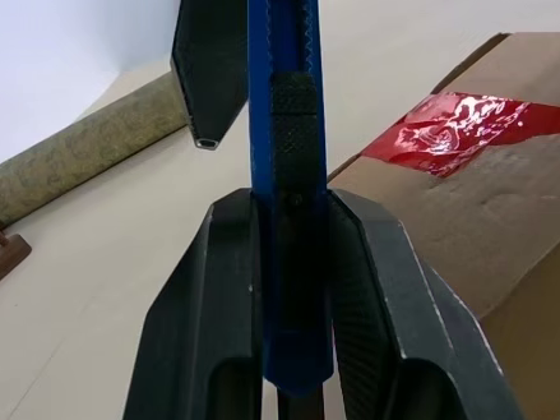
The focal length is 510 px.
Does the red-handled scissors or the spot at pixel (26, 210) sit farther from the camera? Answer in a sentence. I can't find the red-handled scissors in this picture.
How far do you reckon the blue cutter seen at (281, 123) is from the spot at pixel (316, 143)? Answer in cm. Answer in a sentence. I'd say 0.7 cm.
Let me know the depth of the spot at pixel (15, 225). Answer in cm. Answer in a sentence. That's 55.7 cm.
